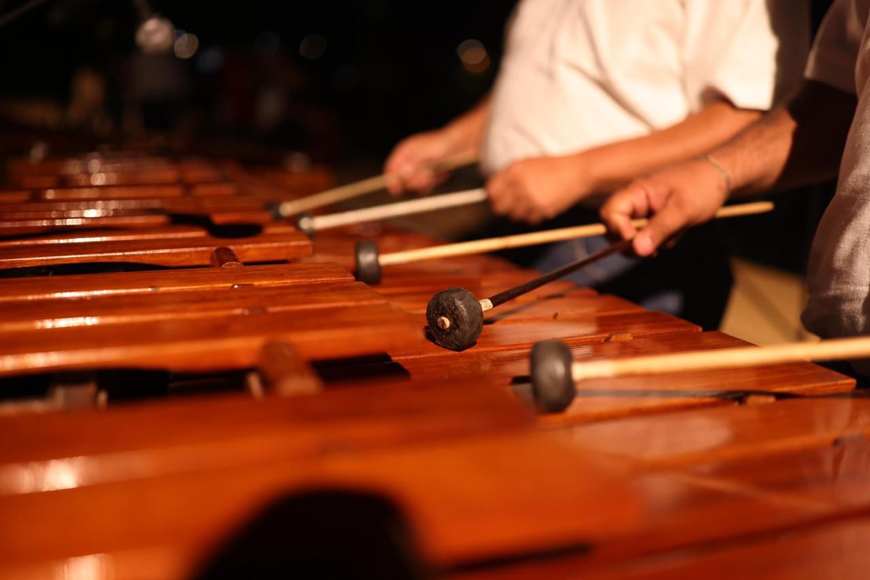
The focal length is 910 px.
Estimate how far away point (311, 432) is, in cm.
46.1
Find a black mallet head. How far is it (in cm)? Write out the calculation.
Location: (552, 376)
Edges: (550, 340), (554, 412)
Span in pixels = √((554 − 550)² + (412 − 340)²) = 72 px
Real span ≈ 4.5 cm
Depth = focal length × real span / span in pixels = 910 × 4.5 / 72 = 56.9 cm
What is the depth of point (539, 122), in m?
1.035
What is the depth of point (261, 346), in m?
0.548
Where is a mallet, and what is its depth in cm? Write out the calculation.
Location: (503, 243)
Edges: (357, 264), (772, 205)
Span in pixels = √((772 − 357)² + (264 − 205)²) = 419 px
Real span ≈ 39.1 cm
Depth = focal length × real span / span in pixels = 910 × 39.1 / 419 = 84.9 cm
